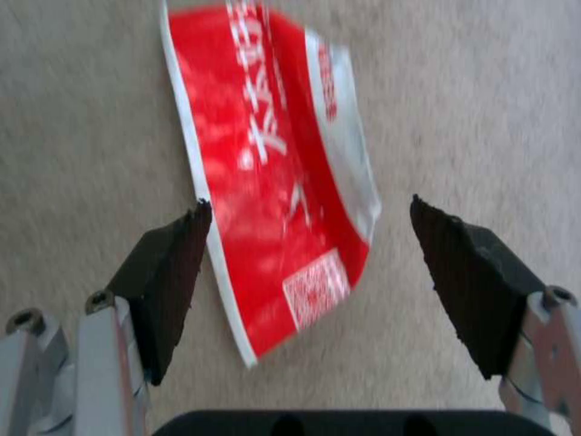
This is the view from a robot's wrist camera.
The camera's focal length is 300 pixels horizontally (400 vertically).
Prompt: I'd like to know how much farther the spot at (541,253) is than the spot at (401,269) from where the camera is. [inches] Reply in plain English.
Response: Approximately 4.6 in.

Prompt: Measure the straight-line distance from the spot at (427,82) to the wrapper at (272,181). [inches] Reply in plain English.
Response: I get 8.4 in.

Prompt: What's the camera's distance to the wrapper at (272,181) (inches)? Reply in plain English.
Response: 7.1 in from the camera.

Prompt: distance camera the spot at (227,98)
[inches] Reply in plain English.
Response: Around 7.0 in.

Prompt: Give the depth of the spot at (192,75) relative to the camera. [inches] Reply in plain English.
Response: Its depth is about 6.7 in.

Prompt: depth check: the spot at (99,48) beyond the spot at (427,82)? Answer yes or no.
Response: No

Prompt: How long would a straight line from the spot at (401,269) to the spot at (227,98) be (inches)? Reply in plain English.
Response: ~7.0 in

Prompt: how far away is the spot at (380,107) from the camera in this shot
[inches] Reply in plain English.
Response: Around 10.4 in.

